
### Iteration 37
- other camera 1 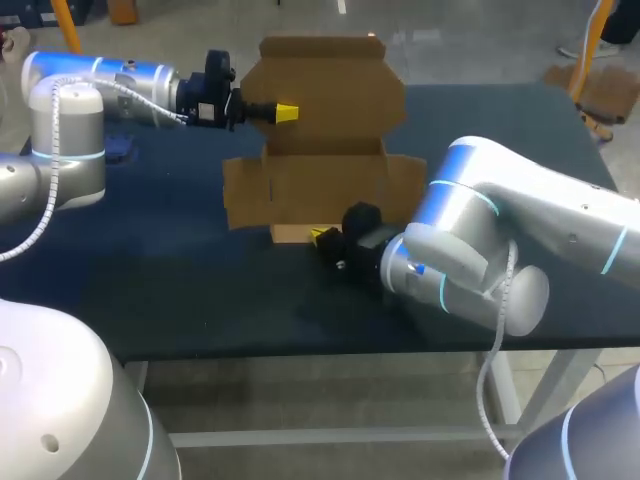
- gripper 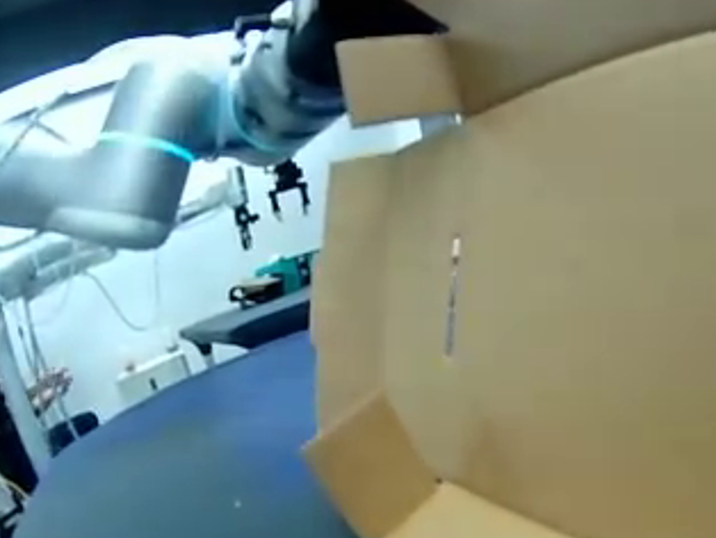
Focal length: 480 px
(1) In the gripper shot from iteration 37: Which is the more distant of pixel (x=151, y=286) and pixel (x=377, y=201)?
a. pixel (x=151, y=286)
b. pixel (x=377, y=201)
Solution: a. pixel (x=151, y=286)

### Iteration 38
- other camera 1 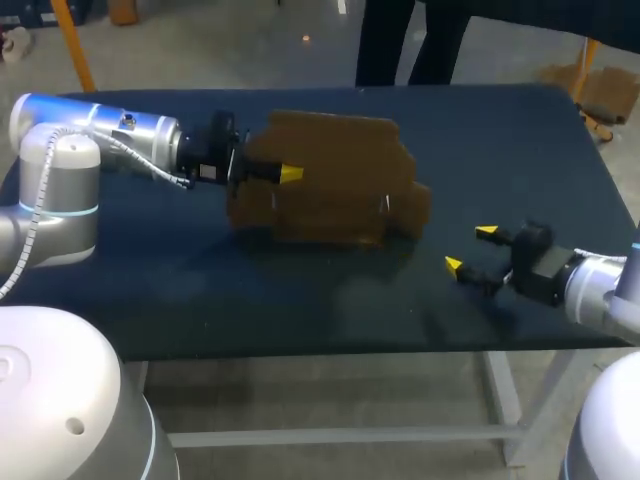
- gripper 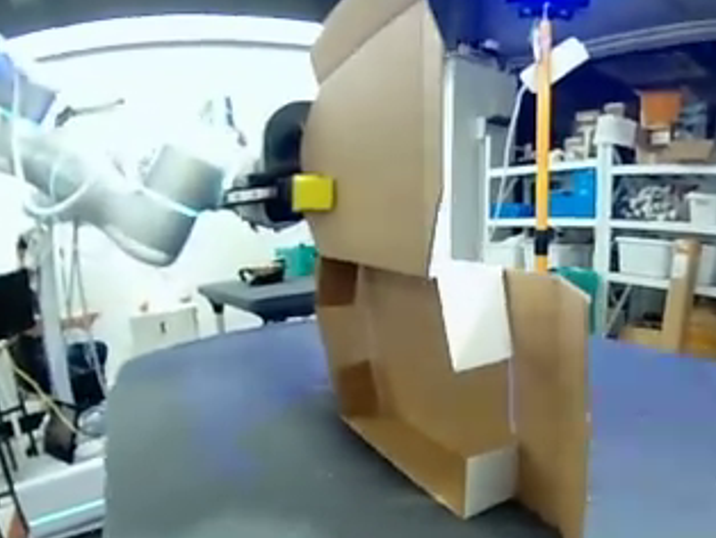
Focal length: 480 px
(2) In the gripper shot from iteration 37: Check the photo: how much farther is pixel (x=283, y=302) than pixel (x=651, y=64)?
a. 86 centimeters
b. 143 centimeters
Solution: b. 143 centimeters
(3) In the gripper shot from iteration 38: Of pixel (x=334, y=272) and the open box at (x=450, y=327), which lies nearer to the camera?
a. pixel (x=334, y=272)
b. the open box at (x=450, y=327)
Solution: b. the open box at (x=450, y=327)
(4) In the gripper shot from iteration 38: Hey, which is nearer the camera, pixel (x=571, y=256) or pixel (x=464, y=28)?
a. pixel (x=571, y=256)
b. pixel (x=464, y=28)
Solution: a. pixel (x=571, y=256)
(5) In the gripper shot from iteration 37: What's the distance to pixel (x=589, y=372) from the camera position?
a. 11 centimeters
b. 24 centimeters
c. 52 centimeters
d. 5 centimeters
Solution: a. 11 centimeters
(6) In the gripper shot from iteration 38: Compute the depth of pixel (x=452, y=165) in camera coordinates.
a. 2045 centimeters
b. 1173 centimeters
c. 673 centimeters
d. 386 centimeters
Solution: d. 386 centimeters
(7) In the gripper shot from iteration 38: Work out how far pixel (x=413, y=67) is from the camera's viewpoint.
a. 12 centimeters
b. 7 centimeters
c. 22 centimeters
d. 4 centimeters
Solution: c. 22 centimeters
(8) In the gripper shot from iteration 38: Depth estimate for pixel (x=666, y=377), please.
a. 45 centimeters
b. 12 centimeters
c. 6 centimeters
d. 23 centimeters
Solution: a. 45 centimeters
